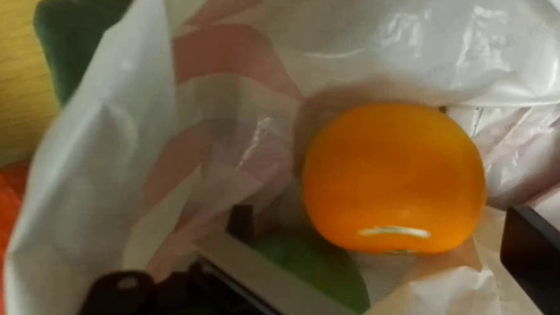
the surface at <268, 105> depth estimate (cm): 19.5
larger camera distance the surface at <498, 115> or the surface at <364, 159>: surface at <498, 115>
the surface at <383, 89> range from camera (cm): 19.1
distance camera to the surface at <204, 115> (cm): 19.0
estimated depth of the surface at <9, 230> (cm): 19.4
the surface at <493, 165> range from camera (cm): 21.3
